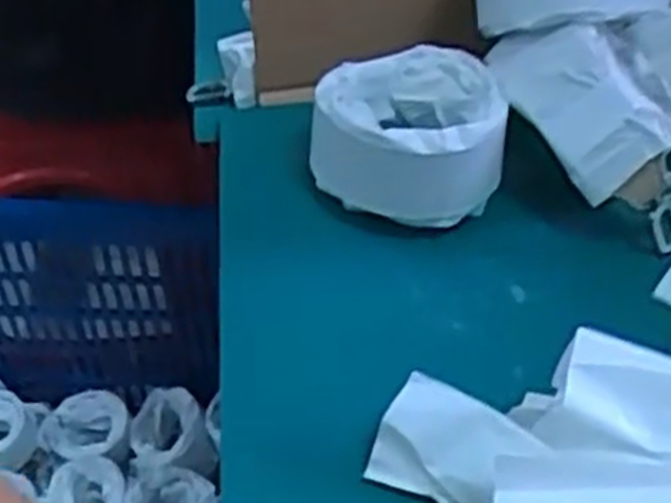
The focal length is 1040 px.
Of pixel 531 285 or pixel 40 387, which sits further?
pixel 40 387

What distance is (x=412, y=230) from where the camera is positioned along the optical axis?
53.3 centimetres

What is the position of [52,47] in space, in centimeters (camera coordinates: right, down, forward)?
(-25.8, -18.5, 93.7)

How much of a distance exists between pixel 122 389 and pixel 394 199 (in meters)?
0.81

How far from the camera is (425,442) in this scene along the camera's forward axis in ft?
1.40

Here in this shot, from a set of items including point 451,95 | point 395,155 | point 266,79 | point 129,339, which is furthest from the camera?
point 129,339

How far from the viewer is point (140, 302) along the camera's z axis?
1.12 meters

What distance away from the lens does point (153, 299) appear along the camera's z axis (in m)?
1.11

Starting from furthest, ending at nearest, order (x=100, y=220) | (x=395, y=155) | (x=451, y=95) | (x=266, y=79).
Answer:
1. (x=100, y=220)
2. (x=266, y=79)
3. (x=451, y=95)
4. (x=395, y=155)

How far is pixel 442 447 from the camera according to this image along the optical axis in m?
0.42

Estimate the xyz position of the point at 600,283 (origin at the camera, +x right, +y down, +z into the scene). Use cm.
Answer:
(12.8, 1.6, 51.6)

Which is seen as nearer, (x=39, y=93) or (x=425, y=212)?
(x=425, y=212)

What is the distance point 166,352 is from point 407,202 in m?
0.74

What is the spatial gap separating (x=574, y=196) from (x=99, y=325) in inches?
30.28

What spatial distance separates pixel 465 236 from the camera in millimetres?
538

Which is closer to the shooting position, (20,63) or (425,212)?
(425,212)

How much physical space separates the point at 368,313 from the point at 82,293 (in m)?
0.68

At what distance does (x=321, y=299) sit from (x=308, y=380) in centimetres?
4.9

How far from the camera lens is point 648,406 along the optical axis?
1.340 ft

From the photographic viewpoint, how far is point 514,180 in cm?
54.1

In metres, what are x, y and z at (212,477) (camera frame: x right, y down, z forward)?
(-0.140, 0.259, 1.164)

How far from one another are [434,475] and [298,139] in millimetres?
228

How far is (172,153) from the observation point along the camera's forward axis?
1.06 metres
